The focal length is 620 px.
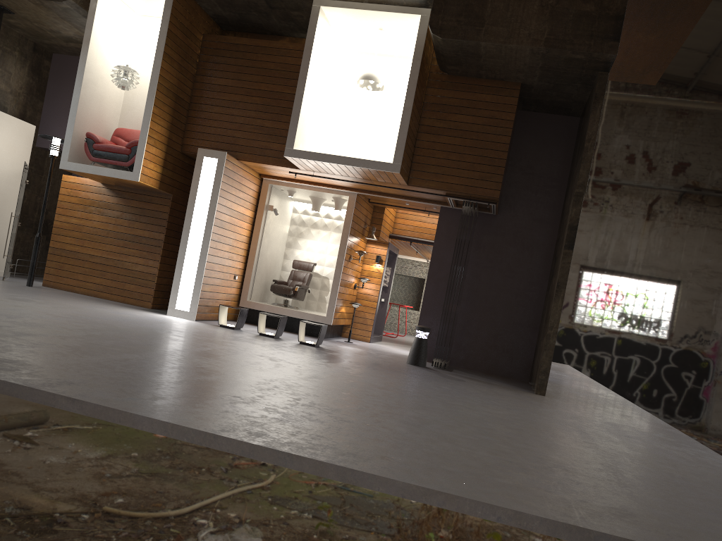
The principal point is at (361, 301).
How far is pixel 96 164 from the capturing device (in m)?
11.8

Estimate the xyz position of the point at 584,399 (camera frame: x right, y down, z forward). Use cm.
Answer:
(373, 164, 1044)

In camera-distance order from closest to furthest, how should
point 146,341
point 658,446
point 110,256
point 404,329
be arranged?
point 658,446, point 146,341, point 110,256, point 404,329

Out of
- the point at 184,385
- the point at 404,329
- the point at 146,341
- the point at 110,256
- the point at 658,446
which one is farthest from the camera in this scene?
the point at 404,329

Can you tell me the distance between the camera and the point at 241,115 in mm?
11670

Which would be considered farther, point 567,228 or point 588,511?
point 567,228

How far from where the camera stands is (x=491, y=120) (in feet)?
35.1

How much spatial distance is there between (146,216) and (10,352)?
7.29 meters

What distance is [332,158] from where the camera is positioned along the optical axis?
33.8ft

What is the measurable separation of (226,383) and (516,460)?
8.47ft

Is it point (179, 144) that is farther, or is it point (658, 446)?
point (179, 144)

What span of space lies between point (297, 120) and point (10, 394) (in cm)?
740

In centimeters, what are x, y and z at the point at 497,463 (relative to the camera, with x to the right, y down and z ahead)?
(98, 116, 450)

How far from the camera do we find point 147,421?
12.9 feet

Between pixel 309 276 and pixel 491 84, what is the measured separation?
5.57 m

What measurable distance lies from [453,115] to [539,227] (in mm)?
2724

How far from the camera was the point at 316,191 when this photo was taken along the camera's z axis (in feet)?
41.8

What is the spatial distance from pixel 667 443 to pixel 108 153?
987 cm

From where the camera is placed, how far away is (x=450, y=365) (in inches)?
475

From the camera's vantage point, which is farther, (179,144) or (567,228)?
(179,144)

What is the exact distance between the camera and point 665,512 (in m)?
4.01

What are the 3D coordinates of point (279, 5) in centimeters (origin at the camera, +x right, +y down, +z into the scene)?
(-143, -520, 1098)

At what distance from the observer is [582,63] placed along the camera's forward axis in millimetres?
9425
